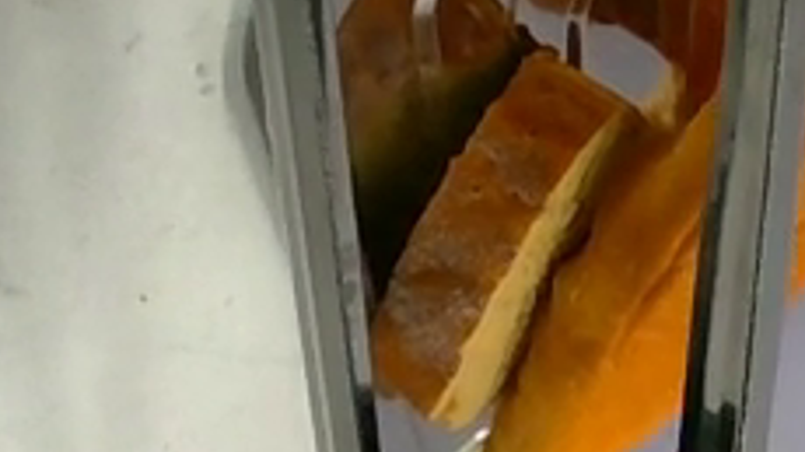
> Estimate the actual length of the bread at (512, 201).
1: 29.3 cm
2: 8.3 cm
3: 15.6 cm
4: 55.0 cm
2
> How far is the bread at (512, 201) from me, looking through this camera?
1: 91.8 cm
2: 51.8 cm
3: 29.2 cm
3
